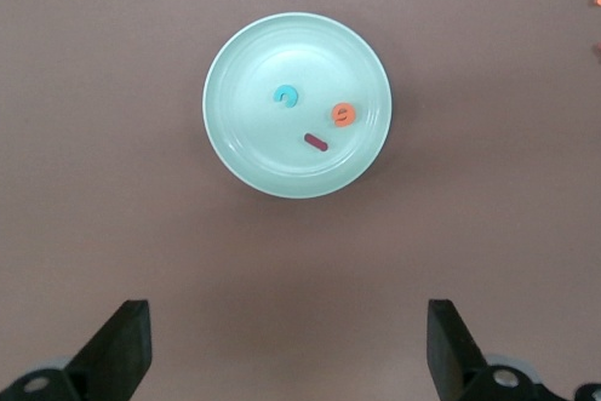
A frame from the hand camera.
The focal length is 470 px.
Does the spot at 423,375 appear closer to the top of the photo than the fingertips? No.
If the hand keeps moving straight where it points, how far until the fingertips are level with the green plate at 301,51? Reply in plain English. The along-axis distance from the fingertips to the green plate at 301,51 works out to 13.6 inches.
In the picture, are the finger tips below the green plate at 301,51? Yes.
